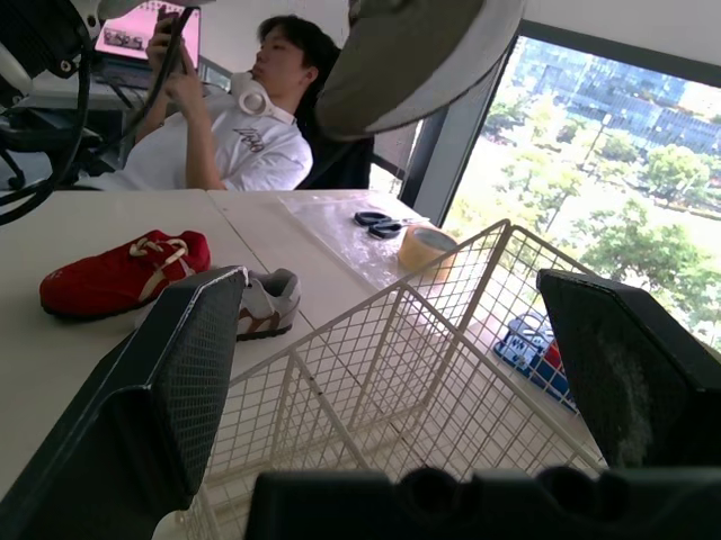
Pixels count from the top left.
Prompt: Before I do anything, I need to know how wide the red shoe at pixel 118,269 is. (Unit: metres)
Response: 0.065 m.

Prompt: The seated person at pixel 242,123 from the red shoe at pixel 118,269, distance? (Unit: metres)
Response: 0.687 m.

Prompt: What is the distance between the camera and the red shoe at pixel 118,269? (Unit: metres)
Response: 0.432 m.

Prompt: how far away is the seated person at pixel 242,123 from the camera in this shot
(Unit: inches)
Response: 40.4 in.

